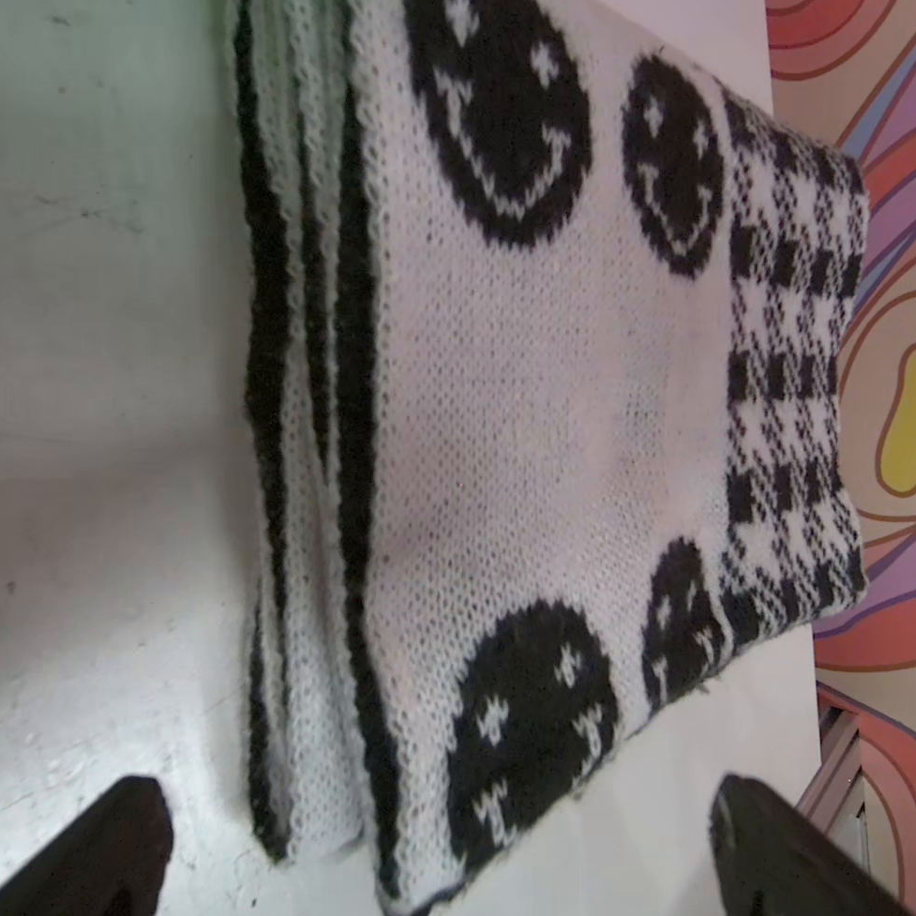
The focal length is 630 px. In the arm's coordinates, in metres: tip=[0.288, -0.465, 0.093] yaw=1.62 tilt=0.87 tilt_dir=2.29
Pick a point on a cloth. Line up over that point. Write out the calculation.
Cloth: at (555, 251)
Spot straight below the gripper: (220, 694)
Offset right in the picture: about 0.063 m
Offset up in the picture: about 0.101 m
Picture right, in the arm's axes = (cos(yaw), sin(yaw)) = (cos(1.62), sin(1.62)) = (-0.049, 0.999)
Picture up, in the arm's axes = (-sin(yaw), cos(yaw)) = (-0.999, -0.049)
Move = offset right * picture right + offset up * picture up = 0.063 * (-0.049, 0.999) + 0.101 * (-0.999, -0.049) = (-0.104, 0.058) m
Target = tip + move = (0.288, -0.465) + (-0.104, 0.058) = (0.184, -0.407) m
Length of the move = sqrt((-0.104)^2 + 0.058^2) = 0.119 m
Lined up before the move (within 0.02 m)? 0.119 >= 0.02, so no
